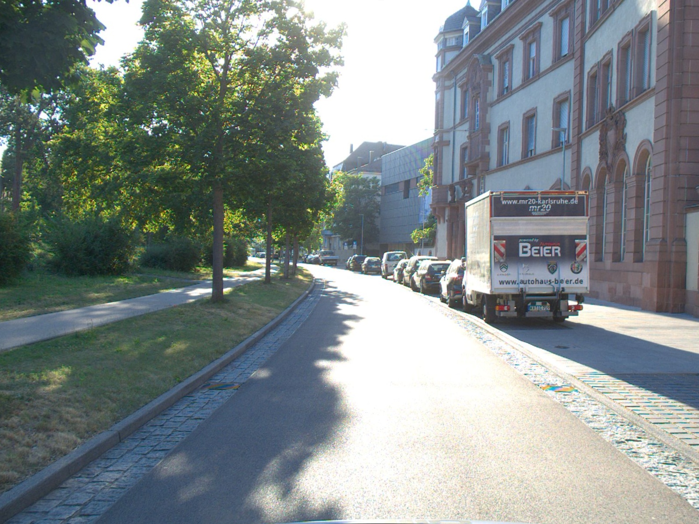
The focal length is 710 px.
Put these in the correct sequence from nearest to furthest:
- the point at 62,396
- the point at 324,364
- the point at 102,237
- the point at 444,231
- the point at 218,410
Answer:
1. the point at 62,396
2. the point at 218,410
3. the point at 324,364
4. the point at 102,237
5. the point at 444,231

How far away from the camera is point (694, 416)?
709 cm

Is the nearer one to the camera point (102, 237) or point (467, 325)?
point (467, 325)

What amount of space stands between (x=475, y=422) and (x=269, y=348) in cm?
620

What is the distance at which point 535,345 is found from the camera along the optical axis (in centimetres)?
1301

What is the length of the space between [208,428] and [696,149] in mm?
18531

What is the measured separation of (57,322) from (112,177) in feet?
106

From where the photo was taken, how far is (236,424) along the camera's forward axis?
6.84m

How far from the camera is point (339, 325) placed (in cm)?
1593

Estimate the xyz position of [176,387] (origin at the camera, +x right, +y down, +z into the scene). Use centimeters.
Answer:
(-201, 139, 833)

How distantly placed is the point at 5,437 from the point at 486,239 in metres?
13.0

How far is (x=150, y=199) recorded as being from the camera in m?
42.1

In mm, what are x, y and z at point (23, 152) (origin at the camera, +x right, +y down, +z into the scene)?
(-30455, -9748, 67257)

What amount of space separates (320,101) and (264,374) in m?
8.97

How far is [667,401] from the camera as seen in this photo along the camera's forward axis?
7.85m

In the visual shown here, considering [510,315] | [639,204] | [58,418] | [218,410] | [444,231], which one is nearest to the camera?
[58,418]

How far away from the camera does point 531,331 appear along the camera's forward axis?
15.4 meters

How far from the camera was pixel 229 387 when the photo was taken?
905cm

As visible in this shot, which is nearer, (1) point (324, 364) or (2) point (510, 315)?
(1) point (324, 364)

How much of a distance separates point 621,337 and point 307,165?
16.4 m

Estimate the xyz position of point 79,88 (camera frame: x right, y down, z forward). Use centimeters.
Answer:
(-230, -141, 610)

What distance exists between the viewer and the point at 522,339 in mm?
13864

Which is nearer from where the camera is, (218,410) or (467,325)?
(218,410)
